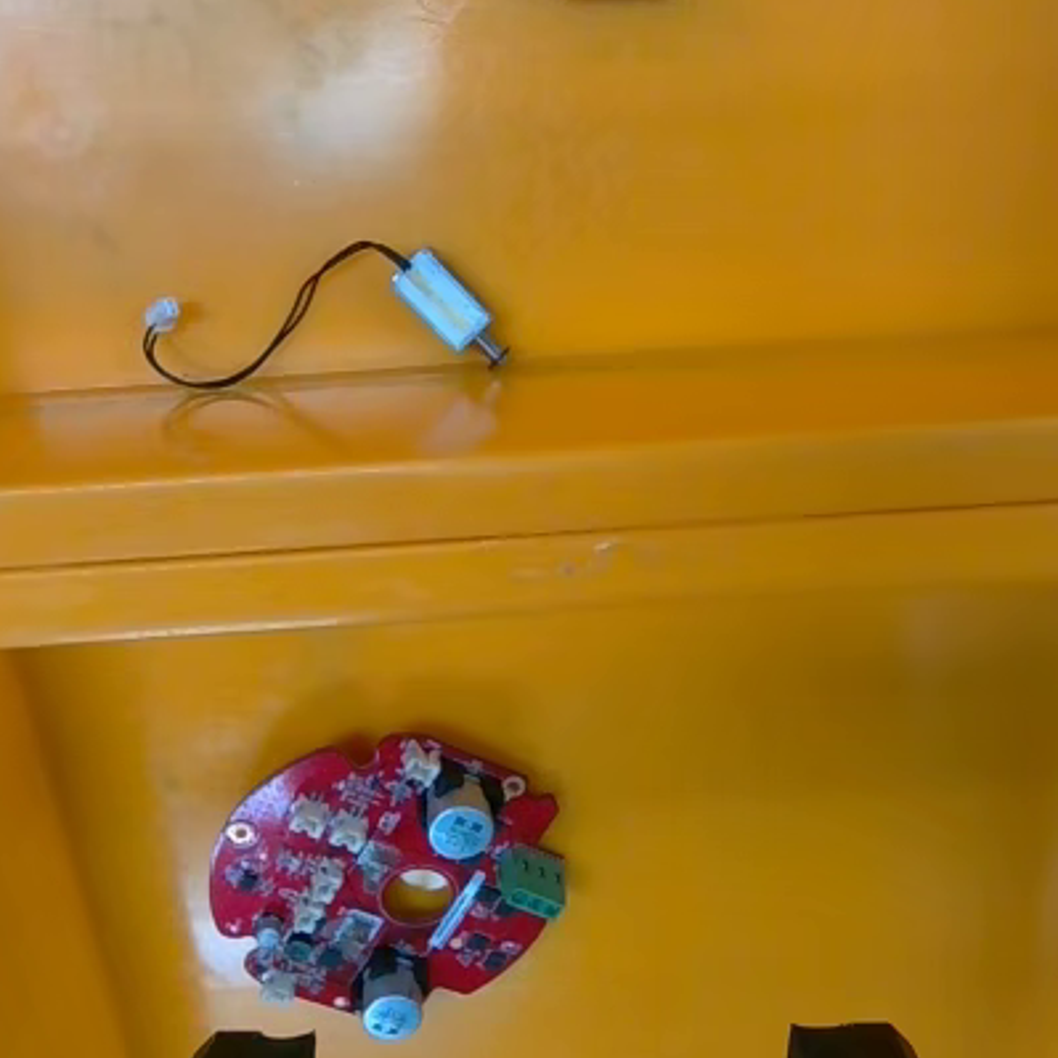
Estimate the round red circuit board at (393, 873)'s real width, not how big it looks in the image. Something like 9.5 cm.
